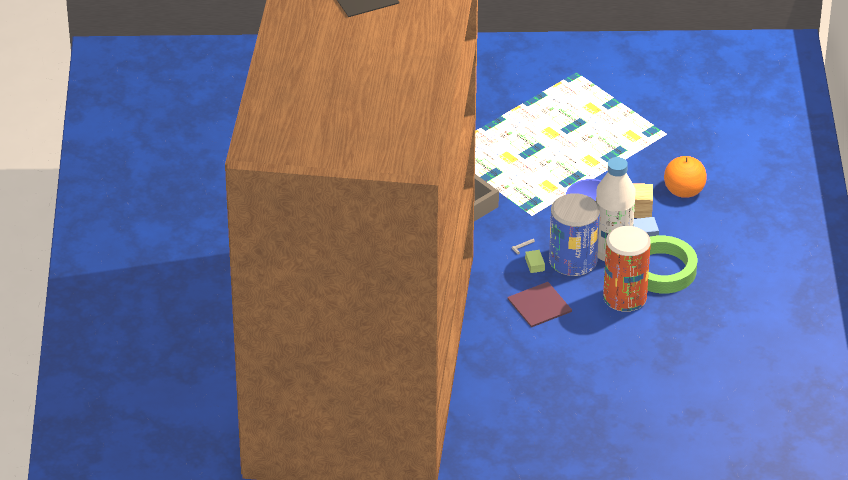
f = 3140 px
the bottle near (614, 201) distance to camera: 15.5 ft
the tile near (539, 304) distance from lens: 15.5 ft
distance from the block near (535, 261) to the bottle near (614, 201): 0.5 ft
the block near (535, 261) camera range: 15.7 ft
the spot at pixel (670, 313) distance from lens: 15.5 ft
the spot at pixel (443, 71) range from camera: 13.9 ft
